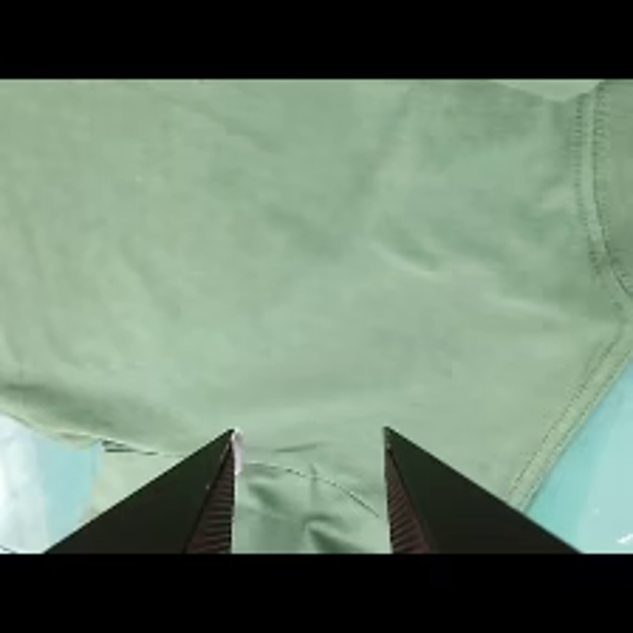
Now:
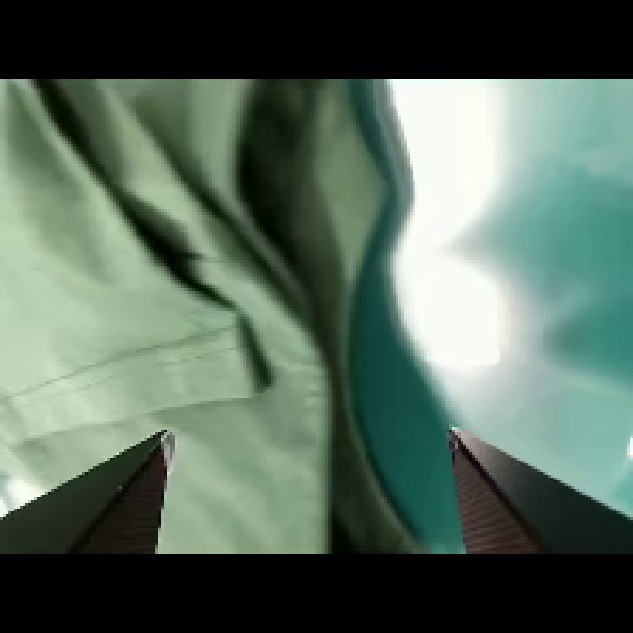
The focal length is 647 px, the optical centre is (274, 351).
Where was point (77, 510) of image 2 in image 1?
on the gripper
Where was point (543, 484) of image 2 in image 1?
on the gripper
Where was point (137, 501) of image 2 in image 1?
on the gripper
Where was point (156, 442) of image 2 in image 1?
on the gripper
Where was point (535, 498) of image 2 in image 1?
on the gripper
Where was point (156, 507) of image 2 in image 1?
on the gripper
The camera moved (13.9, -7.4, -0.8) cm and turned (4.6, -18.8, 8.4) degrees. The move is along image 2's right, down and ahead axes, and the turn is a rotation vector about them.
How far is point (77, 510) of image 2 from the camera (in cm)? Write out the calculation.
In image 1: it moves with the camera, so can't triangulate
Depth ≈ 12.1 cm
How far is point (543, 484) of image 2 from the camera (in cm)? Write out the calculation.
In image 1: it moves with the camera, so can't triangulate
Depth ≈ 12.8 cm
